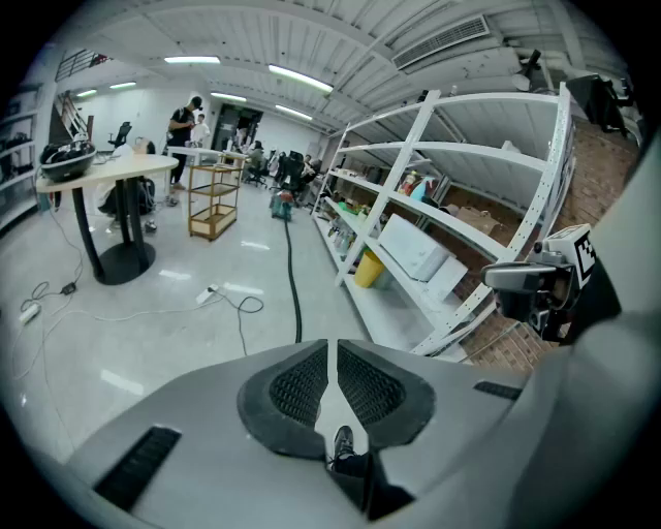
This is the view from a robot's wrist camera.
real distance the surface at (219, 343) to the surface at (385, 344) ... 104.3 cm.
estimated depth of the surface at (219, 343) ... 71.4 cm.
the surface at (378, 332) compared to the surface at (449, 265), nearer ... The surface at (449, 265).
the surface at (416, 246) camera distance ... 89.3 cm.
